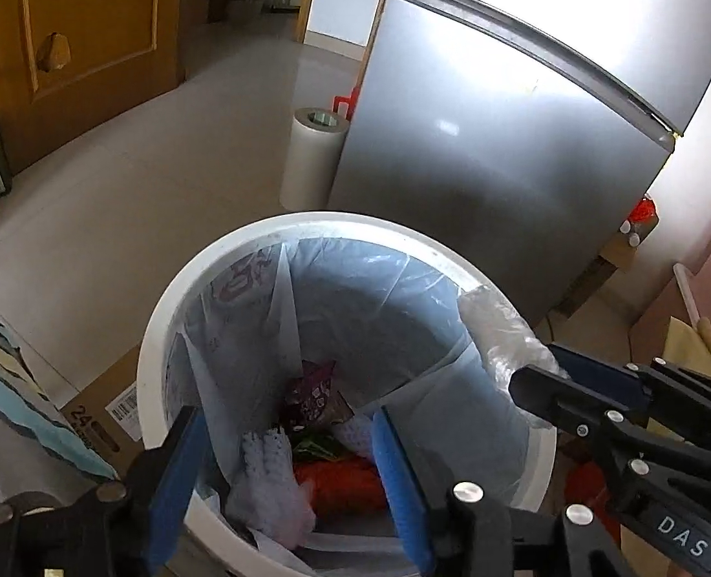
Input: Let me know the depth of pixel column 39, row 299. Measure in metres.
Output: 0.632 m.
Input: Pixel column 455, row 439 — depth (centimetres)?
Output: 27.9 cm.
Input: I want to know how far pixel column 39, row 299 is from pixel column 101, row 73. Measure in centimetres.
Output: 80.2 cm.
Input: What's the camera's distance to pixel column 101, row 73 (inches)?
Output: 37.2 in.
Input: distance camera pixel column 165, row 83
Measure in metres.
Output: 1.252 m.
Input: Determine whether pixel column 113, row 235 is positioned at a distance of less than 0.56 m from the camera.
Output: No.
